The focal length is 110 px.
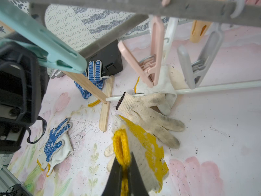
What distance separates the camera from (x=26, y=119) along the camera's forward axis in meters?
0.10

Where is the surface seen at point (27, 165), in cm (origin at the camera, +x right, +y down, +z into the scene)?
(-49.3, 29.9, 49.1)

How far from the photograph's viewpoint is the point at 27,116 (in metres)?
0.10

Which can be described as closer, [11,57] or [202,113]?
[11,57]

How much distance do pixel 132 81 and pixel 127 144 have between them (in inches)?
14.60

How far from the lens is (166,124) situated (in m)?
0.32

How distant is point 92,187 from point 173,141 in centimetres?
28.0

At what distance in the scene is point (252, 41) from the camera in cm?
32.4

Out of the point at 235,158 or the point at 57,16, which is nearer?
the point at 235,158

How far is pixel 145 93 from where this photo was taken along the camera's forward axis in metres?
0.35

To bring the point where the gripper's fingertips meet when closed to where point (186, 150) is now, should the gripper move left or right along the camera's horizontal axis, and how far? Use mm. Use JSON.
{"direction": "right", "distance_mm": 145}

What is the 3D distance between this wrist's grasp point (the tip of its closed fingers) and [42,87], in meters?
0.10

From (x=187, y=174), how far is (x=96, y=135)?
0.968 feet

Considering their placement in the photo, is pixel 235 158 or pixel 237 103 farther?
pixel 237 103

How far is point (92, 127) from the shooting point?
1.401ft

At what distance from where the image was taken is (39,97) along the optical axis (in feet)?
0.32

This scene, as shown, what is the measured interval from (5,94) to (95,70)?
1.280 ft

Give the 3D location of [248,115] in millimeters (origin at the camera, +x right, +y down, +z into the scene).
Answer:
(266, 37, 268)

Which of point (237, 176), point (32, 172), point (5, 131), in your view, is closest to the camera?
point (5, 131)

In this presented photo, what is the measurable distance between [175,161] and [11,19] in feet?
1.14

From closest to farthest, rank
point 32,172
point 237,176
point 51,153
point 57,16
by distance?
1. point 237,176
2. point 51,153
3. point 32,172
4. point 57,16

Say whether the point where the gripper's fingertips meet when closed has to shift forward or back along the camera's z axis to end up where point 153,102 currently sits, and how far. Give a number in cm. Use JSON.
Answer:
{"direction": "forward", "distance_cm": 22.5}

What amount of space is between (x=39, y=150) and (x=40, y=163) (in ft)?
0.24

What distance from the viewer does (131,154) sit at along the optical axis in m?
0.08

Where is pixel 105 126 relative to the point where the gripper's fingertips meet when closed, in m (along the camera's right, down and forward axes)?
(-0.086, 0.048, 0.296)

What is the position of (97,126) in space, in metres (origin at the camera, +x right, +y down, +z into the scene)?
(-0.129, 0.104, 0.418)

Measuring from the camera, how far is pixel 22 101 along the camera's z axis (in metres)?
0.10
